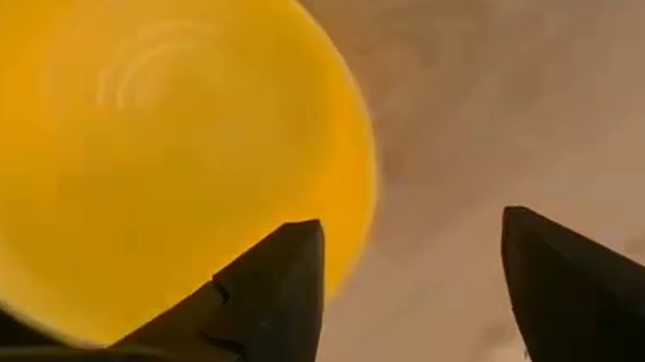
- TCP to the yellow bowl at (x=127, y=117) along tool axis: 65 millimetres
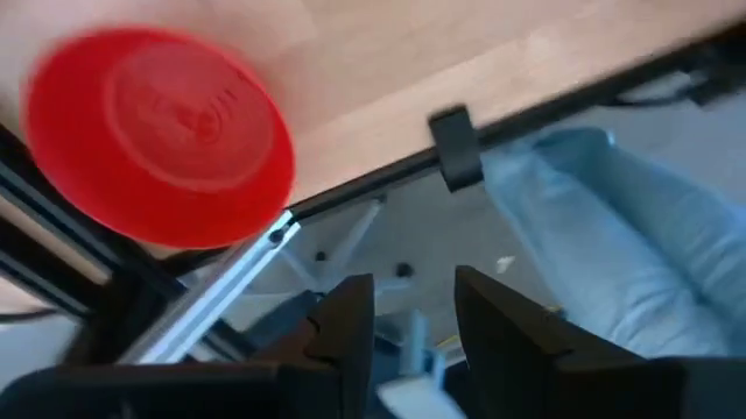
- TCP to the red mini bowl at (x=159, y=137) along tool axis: 138 millimetres
